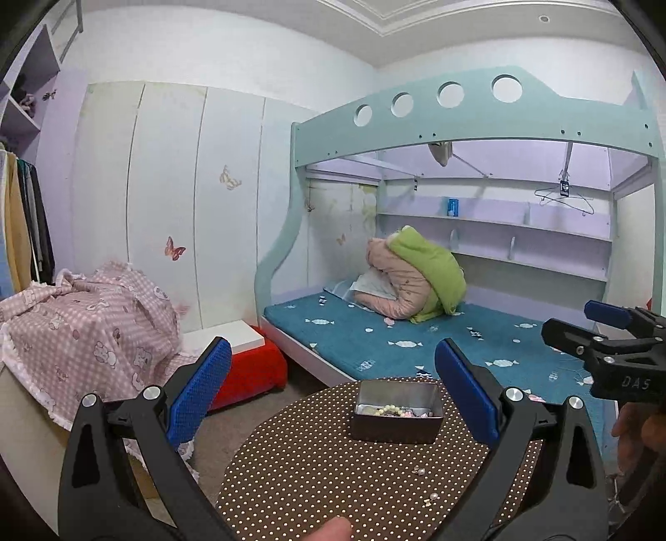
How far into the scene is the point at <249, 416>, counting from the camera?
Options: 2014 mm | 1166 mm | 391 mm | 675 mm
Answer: 1166 mm
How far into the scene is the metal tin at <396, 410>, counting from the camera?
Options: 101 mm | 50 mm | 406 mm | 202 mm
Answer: 406 mm
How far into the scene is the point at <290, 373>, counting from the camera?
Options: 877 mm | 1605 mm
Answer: 1605 mm
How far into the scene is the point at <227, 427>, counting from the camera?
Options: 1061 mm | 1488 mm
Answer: 1061 mm
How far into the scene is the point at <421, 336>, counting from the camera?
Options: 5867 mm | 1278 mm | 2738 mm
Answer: 1278 mm
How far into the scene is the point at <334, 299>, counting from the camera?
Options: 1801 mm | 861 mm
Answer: 1801 mm
